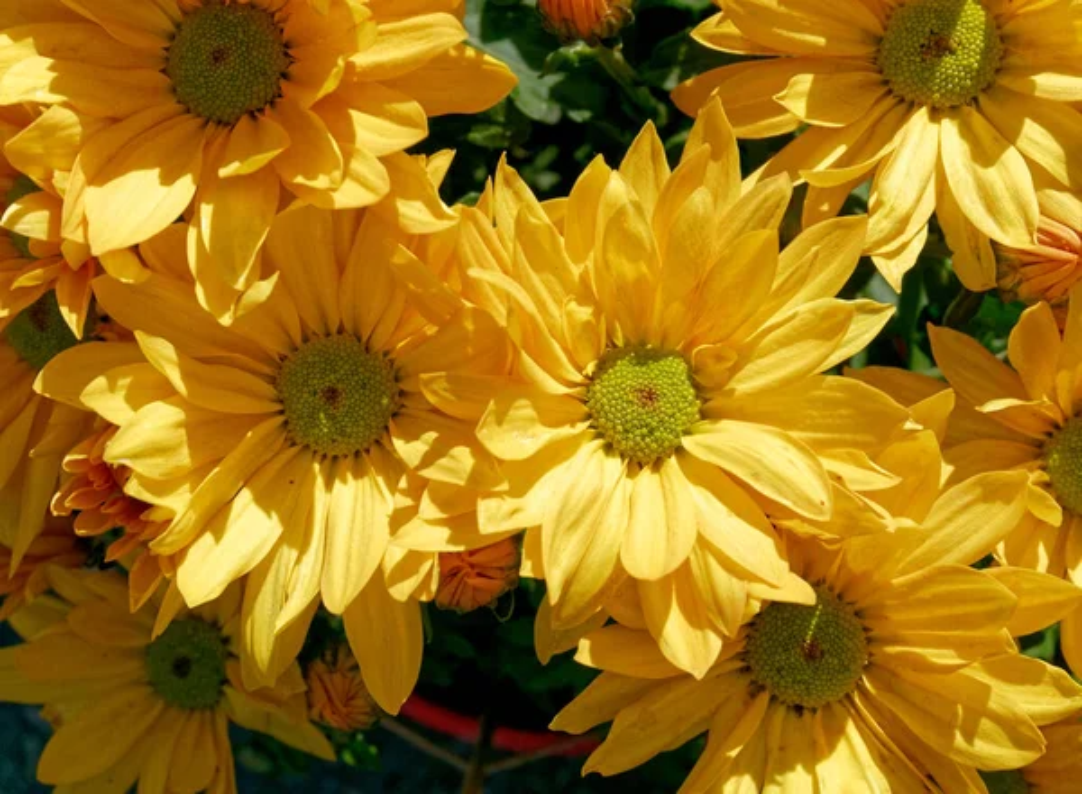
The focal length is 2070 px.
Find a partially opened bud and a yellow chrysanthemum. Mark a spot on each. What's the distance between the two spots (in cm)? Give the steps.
Partially opened bud: pixel (478, 576), depth ≈ 27.9 cm
Yellow chrysanthemum: pixel (666, 379), depth ≈ 27.7 cm
Difference across the image ≈ 3.7 cm
Depth difference = 27.9 - 27.7 = 0.2 cm
Distance = √(difference across the image² + depth difference²) = √(3.7² + 0.2²) = 3.7 cm
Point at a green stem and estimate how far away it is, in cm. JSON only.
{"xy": [626, 78], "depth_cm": 32.3}
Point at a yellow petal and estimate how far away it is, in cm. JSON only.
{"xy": [585, 522], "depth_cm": 26.4}
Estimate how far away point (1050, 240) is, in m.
0.28
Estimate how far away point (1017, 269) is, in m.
0.29
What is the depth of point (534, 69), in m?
0.33
